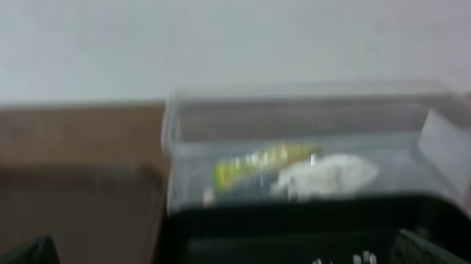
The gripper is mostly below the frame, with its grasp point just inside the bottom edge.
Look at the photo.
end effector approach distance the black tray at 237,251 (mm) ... 170
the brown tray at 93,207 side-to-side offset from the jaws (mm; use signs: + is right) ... -138
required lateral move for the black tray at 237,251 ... right
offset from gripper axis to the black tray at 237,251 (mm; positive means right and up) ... 18, -154
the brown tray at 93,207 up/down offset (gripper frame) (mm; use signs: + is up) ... -153
